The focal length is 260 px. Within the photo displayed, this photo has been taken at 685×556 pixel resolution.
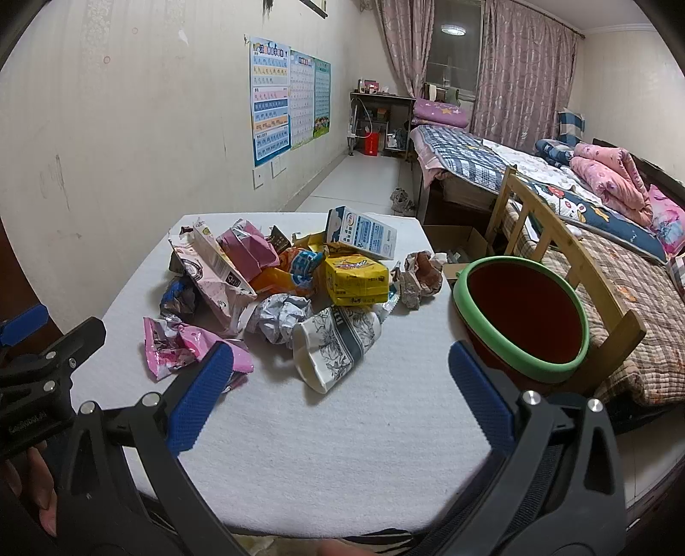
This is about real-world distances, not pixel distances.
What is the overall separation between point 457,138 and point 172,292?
1966 millimetres

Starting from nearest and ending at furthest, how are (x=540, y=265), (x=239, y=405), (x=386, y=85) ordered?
(x=239, y=405) → (x=540, y=265) → (x=386, y=85)

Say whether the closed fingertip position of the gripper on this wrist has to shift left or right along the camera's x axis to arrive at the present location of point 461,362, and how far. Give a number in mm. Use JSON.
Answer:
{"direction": "right", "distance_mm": 48}

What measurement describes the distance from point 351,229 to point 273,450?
278mm

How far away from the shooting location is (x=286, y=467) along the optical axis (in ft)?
0.59

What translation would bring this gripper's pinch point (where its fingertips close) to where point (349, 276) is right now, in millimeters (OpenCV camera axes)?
(8, -28, 123)

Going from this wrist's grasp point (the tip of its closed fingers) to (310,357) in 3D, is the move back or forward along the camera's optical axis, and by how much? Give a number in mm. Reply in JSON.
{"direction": "forward", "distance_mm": 123}

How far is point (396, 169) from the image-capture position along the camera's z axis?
237.5 cm

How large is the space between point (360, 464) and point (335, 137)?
237.6 cm

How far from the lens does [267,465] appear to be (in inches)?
7.09

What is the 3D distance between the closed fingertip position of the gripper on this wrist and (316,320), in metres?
0.12

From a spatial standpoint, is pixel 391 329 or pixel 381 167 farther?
pixel 381 167

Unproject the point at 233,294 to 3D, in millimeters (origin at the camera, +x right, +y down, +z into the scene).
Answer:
(-116, 28, 269)

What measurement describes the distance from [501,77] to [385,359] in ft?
11.15

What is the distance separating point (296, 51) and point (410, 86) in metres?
1.91

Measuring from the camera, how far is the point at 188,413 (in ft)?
0.22

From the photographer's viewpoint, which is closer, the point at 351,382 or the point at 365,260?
the point at 351,382

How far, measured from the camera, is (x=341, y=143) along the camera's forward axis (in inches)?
94.32

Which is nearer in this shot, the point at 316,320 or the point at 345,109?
the point at 316,320

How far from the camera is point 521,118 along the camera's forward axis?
7.268 ft

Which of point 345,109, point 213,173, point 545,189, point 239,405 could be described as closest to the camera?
point 239,405

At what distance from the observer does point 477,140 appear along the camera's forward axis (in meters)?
1.68

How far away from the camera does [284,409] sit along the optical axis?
0.23m

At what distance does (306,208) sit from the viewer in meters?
1.59

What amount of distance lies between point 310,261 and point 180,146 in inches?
24.78

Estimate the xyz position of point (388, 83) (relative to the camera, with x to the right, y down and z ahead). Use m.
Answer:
(0.551, -2.154, 2.497)

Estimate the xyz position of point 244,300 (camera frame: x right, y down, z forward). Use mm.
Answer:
(-105, 35, 272)
